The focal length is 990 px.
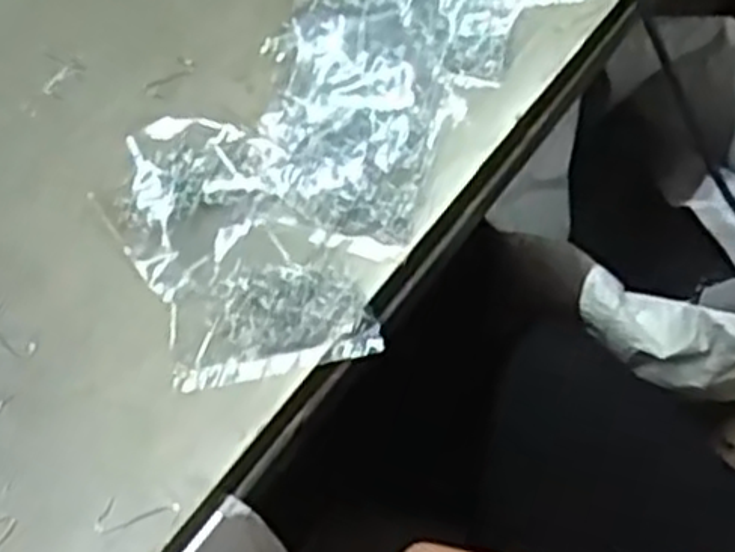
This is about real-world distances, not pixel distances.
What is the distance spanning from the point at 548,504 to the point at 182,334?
0.831 ft

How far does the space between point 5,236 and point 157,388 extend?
12.9cm

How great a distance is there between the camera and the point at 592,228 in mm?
913

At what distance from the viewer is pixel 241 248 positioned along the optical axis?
0.498 m

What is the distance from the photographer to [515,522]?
58.6cm

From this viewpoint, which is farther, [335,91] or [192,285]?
[335,91]

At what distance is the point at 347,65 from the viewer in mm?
553

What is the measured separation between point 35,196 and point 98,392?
0.129m

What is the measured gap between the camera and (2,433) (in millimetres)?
453

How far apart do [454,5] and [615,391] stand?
260 mm

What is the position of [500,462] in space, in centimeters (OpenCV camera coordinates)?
(8.1, 11.4, 60.5)

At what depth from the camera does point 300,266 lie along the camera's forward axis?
19.34 inches

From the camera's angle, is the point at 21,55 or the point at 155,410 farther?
the point at 21,55

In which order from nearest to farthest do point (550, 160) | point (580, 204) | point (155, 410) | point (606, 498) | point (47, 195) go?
point (155, 410) → point (47, 195) → point (606, 498) → point (550, 160) → point (580, 204)

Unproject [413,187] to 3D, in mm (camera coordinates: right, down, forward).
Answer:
(24, -47, 524)

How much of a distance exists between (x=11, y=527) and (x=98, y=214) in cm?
16.7

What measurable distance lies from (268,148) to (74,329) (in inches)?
5.50

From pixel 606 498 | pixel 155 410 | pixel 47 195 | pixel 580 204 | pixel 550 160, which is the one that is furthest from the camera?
pixel 580 204

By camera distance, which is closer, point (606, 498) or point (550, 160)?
point (606, 498)

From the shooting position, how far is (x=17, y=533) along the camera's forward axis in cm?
42.6

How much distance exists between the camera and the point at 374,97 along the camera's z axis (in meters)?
0.540

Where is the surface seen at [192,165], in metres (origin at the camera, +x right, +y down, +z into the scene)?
(-0.093, -0.059, 0.524)

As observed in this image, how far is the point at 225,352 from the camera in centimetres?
47.2
